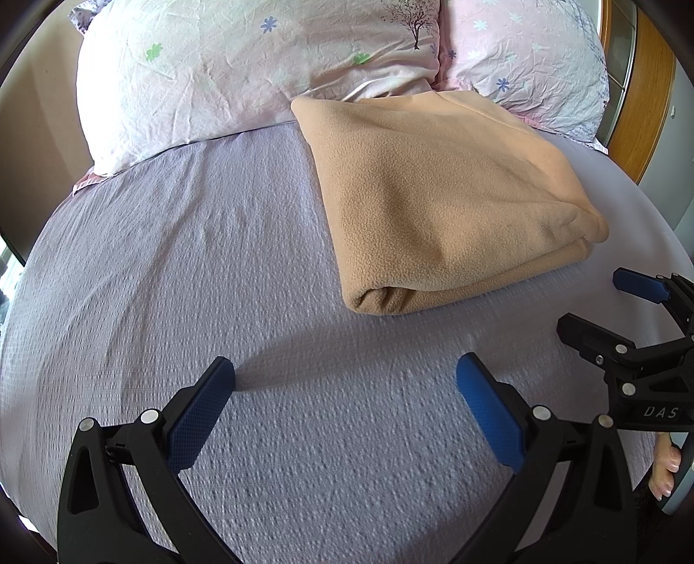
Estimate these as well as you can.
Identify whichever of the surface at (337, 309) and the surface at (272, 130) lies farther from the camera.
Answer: the surface at (272, 130)
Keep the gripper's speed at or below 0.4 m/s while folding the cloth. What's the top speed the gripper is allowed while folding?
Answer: 0.4 m/s
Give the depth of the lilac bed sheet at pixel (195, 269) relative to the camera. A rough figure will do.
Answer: 149 millimetres
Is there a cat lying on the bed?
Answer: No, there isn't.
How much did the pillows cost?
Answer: Can't tell from the photo.
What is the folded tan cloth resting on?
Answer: The folded tan cloth is resting on the greyish bed sheet.
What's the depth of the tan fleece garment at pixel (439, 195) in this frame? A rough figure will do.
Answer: 128 millimetres
